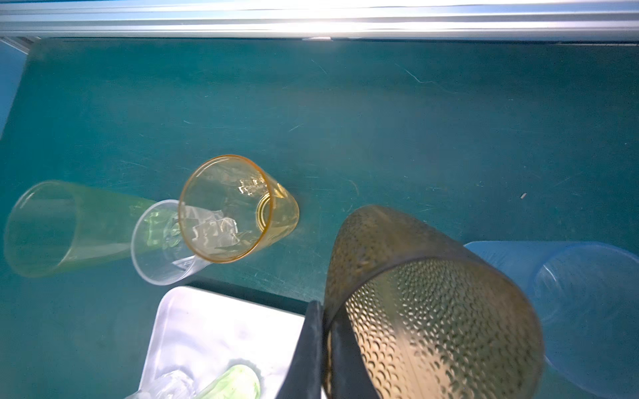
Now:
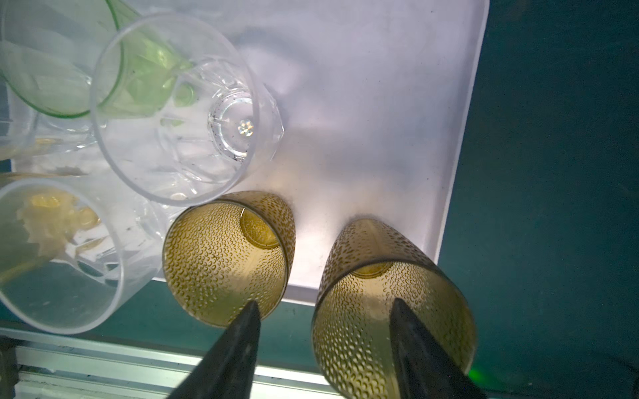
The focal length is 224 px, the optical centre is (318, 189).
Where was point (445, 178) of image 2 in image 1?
out of view
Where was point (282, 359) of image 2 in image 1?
out of view
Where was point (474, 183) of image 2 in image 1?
out of view
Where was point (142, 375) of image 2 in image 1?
out of view
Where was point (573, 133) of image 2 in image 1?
out of view
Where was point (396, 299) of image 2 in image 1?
moved
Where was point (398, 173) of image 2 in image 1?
out of view
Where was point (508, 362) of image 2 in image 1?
out of view
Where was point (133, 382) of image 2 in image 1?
out of view
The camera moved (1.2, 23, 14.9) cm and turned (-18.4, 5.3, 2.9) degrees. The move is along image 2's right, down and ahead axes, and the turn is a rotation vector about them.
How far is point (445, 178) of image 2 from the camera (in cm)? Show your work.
Same point in image 1: out of view, so can't triangulate
Depth ≈ 18.8 cm
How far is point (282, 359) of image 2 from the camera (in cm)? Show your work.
Same point in image 1: out of view, so can't triangulate
Depth ≈ 22.8 cm
